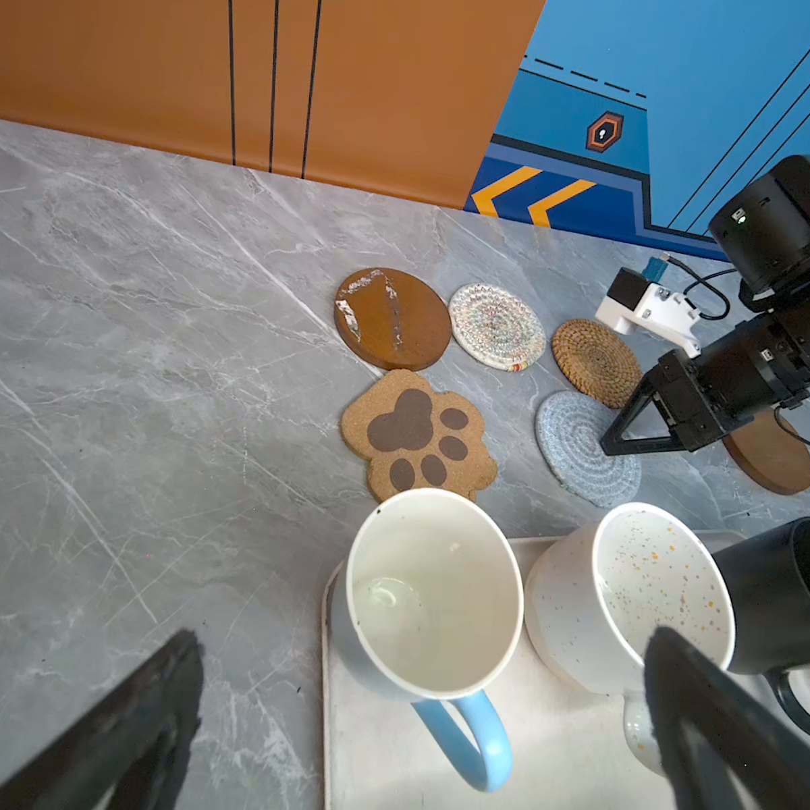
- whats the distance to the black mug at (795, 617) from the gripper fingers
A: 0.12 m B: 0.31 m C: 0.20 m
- B
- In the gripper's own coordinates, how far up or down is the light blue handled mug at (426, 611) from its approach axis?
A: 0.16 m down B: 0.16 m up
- A
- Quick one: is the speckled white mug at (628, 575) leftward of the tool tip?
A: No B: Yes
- A
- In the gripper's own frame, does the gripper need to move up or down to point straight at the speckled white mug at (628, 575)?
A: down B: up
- A
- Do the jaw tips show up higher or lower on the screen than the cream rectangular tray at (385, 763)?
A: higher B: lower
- A
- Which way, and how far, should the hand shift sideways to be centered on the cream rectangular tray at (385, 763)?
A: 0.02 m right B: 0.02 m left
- B
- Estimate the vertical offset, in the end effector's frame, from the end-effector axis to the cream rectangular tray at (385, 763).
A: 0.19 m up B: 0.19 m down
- B
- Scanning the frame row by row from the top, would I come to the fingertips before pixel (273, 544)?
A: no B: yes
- A
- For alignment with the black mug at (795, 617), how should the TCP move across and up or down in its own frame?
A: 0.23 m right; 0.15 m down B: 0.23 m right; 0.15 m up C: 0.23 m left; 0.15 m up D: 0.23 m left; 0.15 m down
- A
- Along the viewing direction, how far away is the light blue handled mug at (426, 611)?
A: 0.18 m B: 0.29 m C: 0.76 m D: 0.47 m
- B
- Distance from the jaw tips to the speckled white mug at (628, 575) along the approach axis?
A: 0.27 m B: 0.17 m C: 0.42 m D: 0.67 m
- B
